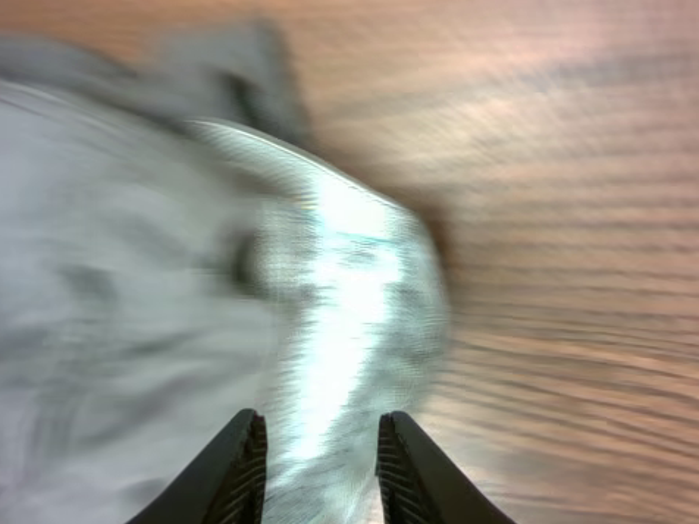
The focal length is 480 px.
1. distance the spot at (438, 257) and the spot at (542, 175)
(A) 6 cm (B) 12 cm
A
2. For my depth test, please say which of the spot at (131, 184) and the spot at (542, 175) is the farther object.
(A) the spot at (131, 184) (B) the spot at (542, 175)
A
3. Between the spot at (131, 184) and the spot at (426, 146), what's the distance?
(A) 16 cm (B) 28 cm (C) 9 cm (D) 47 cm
A
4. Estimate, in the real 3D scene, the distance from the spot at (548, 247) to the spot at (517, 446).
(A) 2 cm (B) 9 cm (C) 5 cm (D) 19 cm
B
